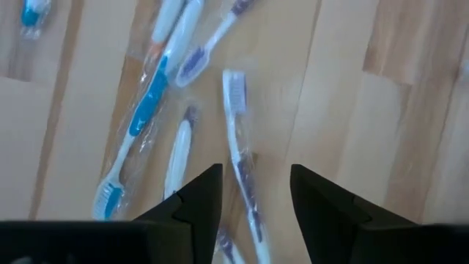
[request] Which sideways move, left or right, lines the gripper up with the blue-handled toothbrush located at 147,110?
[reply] left
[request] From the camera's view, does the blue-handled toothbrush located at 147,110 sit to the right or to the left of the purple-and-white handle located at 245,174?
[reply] left
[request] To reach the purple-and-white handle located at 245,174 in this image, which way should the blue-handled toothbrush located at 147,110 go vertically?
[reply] down
